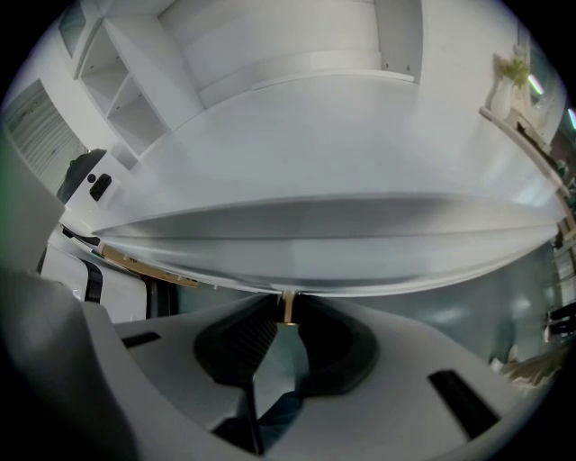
Tell me the distance from the camera to the point at 176,296. 95.2 cm from the camera.
